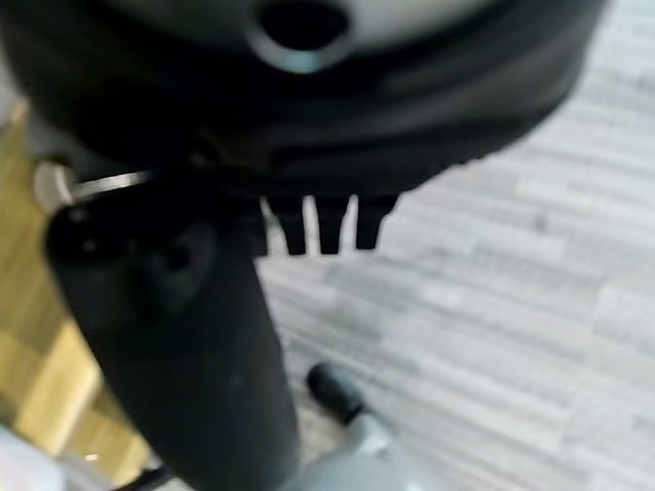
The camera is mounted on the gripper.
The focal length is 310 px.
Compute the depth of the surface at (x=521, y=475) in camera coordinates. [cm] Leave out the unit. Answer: 46.9
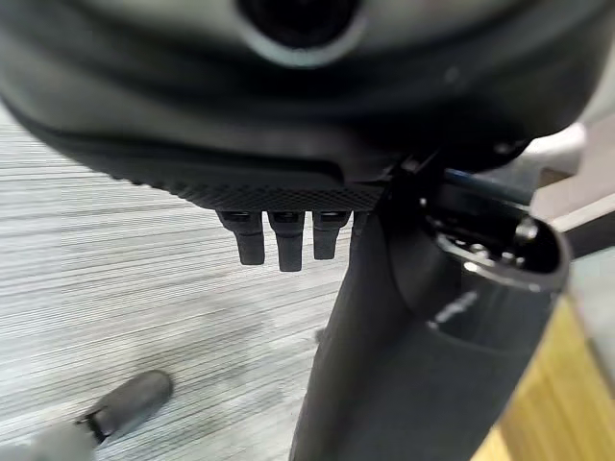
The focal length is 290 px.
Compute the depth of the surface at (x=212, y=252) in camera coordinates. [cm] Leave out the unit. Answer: 55.8
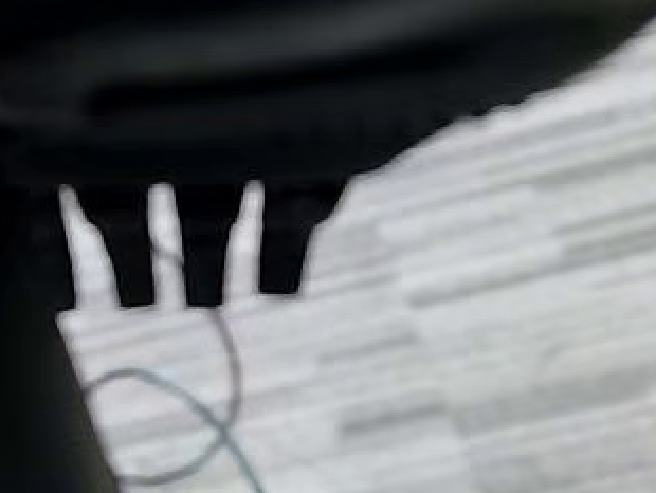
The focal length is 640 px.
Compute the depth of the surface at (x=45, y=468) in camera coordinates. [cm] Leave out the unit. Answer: 7.3
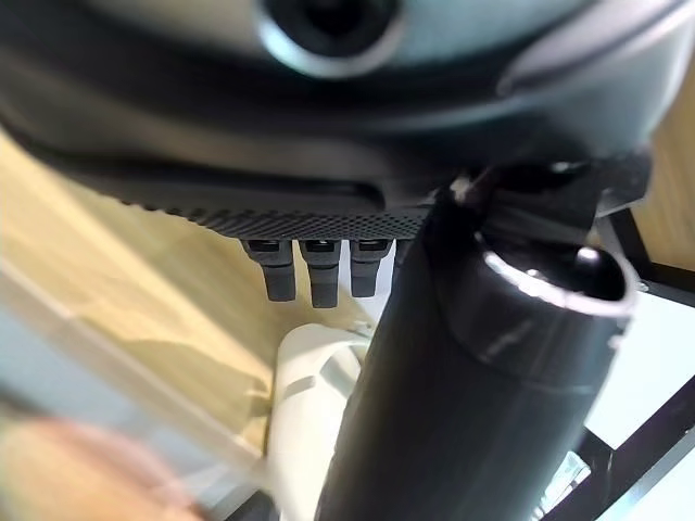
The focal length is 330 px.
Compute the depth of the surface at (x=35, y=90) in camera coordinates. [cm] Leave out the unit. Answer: 3.9
